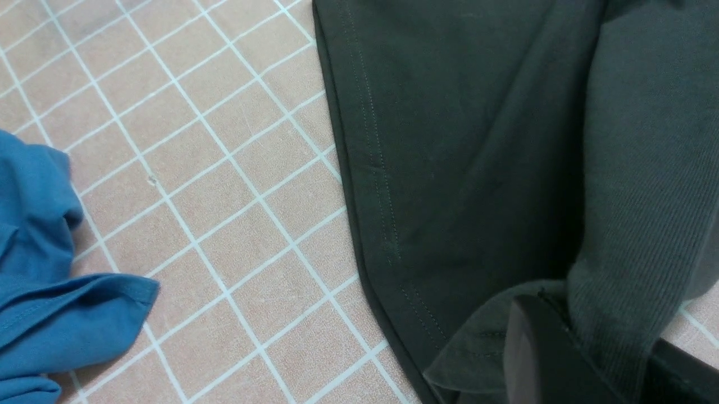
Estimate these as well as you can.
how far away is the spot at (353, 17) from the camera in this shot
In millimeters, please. 378 mm
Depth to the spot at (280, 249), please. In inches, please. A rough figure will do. 12 in
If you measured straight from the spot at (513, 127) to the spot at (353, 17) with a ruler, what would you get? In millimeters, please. 151 mm
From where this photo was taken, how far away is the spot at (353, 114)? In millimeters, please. 343 mm
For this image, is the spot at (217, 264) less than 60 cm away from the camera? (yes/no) Yes
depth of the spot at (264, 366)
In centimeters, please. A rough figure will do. 29 cm
